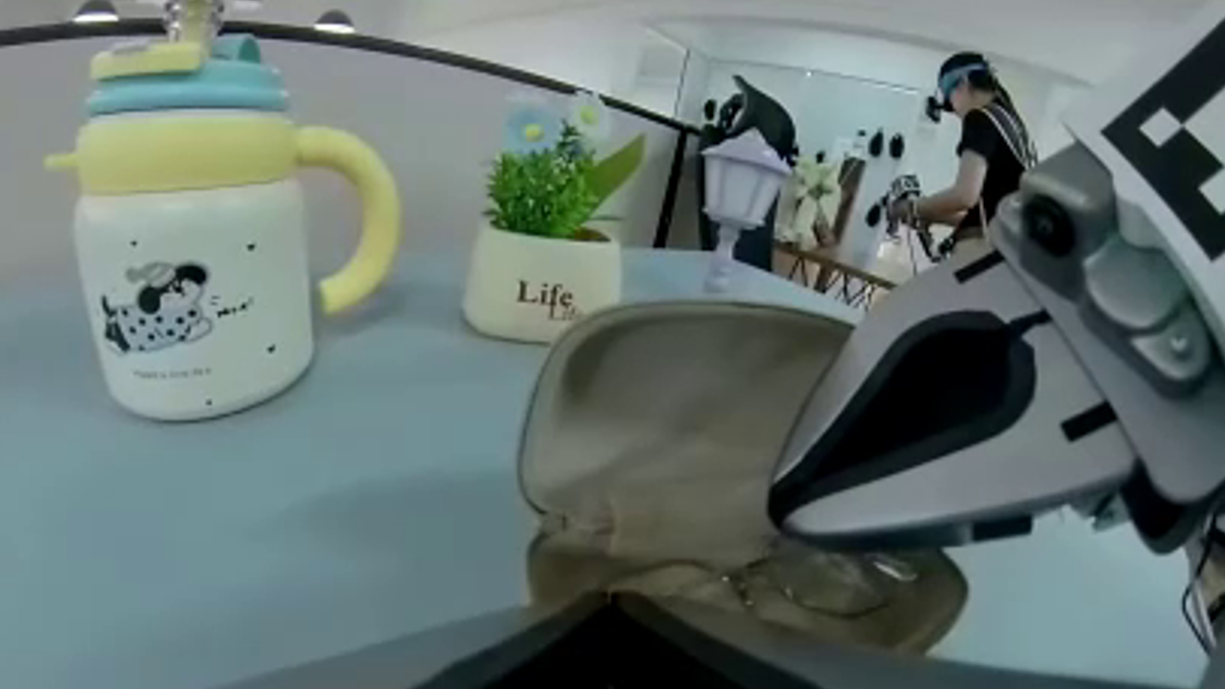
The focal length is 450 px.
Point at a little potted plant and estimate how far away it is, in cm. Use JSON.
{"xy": [542, 261], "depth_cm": 30.4}
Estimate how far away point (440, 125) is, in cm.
59.1
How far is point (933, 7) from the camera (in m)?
1.99
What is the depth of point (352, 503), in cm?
16.2
